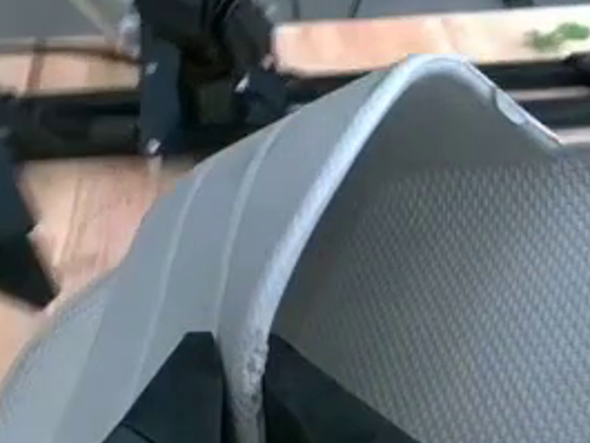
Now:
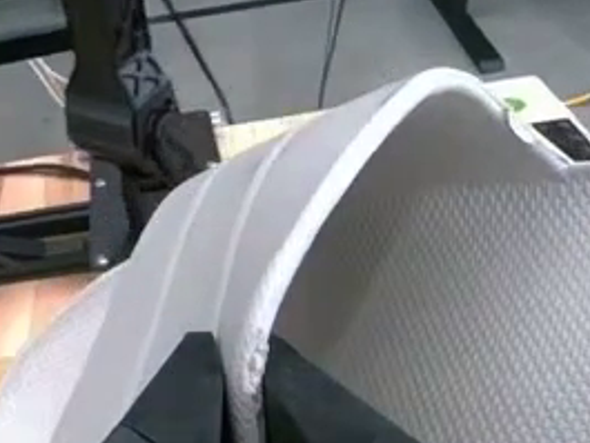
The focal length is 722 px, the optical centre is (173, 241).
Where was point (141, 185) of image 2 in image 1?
[202, 72]
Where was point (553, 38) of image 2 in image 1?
out of view
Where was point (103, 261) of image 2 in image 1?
[153, 148]
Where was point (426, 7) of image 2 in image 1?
out of view
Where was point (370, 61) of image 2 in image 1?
out of view
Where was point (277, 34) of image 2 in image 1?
out of view
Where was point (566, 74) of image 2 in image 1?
out of view
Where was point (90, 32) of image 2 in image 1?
out of view
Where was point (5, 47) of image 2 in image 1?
out of view
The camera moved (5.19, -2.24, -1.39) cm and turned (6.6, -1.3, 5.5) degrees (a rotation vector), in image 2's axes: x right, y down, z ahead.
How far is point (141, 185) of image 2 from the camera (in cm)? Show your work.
Match in image 1: (202, 72)
Lens distortion: small
Corrected for the turn = (202, 72) rotated by (-6.6, 1.3, -5.5) degrees = (206, 155)
Shift in x = 206 - 141 = 65 px
Pixels from centre = 206 - 173 = 33 px
Depth = (focal length * move right - pixels from centre * move ahead) / shift = (722 * 5.19 - 33 * (-1.39)) / 65 = (3747.18 - (-45.87)) / 65 = 3793.05 / 65 = 58.4 cm
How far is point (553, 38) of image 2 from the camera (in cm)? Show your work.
Match in image 1: out of view, so can't triangulate
Depth by eye ≈ 243.1 cm
